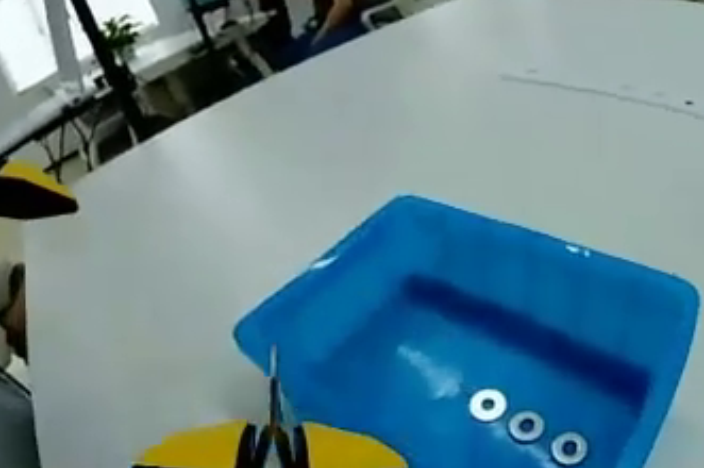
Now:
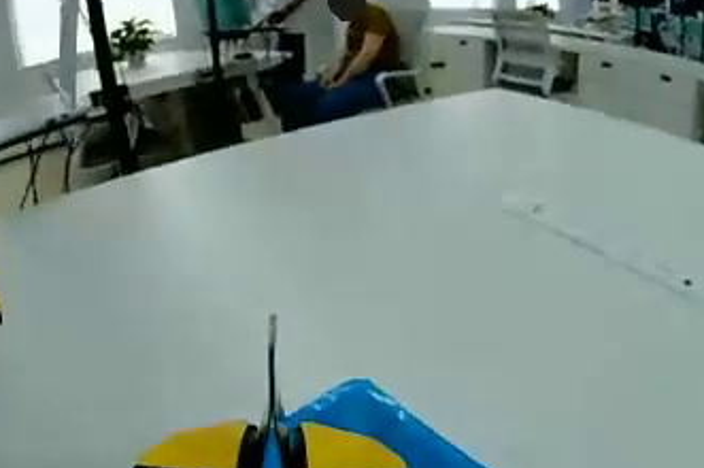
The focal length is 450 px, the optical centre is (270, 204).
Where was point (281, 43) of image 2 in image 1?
[262, 4]
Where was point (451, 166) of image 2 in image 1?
[447, 58]
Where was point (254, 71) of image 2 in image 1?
[243, 36]
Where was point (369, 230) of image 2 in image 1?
[383, 121]
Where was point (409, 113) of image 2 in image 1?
[398, 28]
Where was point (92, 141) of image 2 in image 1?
[104, 138]
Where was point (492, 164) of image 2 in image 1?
[484, 49]
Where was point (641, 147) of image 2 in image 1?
[623, 10]
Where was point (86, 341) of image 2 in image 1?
[146, 273]
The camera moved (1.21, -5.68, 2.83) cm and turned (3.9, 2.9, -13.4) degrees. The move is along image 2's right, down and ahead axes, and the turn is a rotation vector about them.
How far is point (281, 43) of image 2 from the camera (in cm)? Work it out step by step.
Match in image 1: (262, 4)
Lens distortion: too large to triangulate
Depth by eye ≈ 235.5 cm
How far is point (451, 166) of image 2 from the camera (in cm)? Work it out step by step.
Match in image 1: (447, 58)
Lens distortion: too large to triangulate
Depth by eye ≈ 58.6 cm
